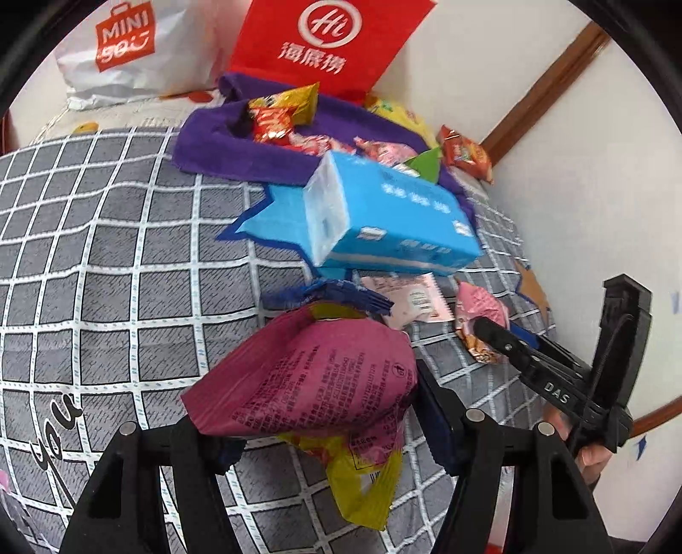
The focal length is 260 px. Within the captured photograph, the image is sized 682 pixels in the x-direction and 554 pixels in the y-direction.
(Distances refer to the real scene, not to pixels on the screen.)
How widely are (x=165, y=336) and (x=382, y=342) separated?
12.2 cm

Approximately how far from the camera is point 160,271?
14.4cm

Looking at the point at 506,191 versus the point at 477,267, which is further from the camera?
the point at 506,191

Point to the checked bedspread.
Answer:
[107,264]

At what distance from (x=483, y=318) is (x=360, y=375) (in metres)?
0.162

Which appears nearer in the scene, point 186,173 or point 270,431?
point 270,431

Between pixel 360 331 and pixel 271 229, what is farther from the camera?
pixel 271 229

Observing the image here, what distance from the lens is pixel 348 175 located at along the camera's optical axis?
7.08 inches

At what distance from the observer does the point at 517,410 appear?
23.9cm

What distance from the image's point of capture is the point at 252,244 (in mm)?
184

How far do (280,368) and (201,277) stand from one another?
109mm

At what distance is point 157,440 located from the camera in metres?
0.062

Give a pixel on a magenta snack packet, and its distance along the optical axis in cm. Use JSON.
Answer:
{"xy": [316, 375], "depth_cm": 7.9}

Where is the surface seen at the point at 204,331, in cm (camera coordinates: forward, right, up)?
(14.3, -7.9, -2.1)

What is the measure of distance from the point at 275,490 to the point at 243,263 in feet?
0.485

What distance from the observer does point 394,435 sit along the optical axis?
0.092m

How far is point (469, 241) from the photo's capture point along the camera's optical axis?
22.5 centimetres

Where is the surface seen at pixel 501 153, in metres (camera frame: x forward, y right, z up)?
(0.573, 0.484, 0.421)

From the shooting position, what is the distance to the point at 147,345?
122 millimetres
